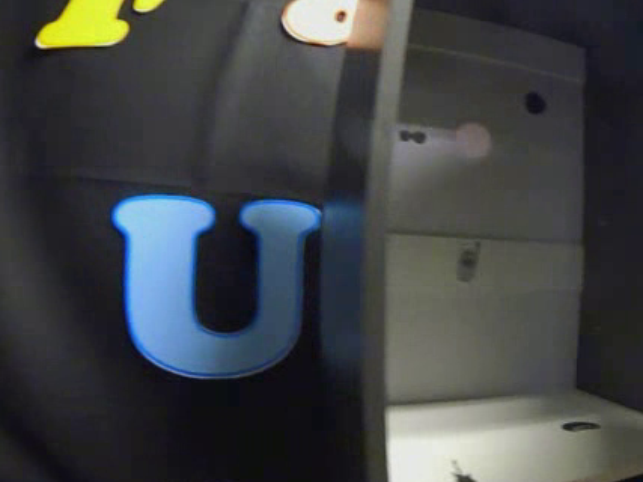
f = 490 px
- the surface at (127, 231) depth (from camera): 72 centimetres
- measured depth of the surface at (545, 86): 64 centimetres
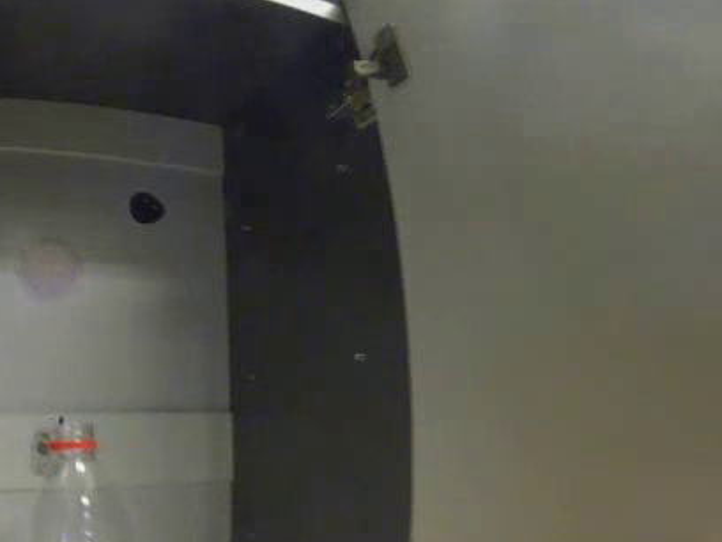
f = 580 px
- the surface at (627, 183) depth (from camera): 24 centimetres
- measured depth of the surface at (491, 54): 31 centimetres
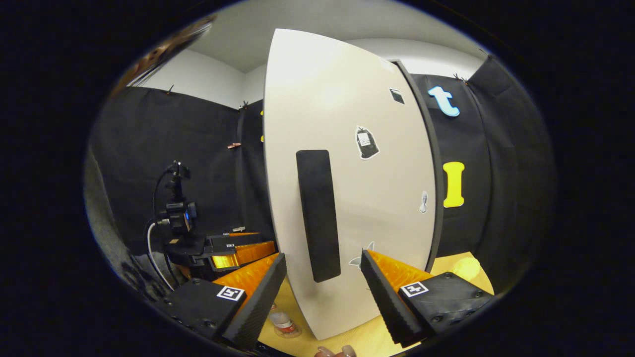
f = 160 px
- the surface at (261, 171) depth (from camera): 111 centimetres
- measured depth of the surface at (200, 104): 90 centimetres
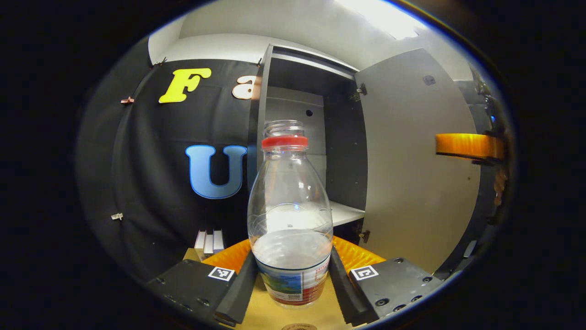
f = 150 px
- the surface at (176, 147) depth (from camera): 57 centimetres
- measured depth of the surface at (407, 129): 30 centimetres
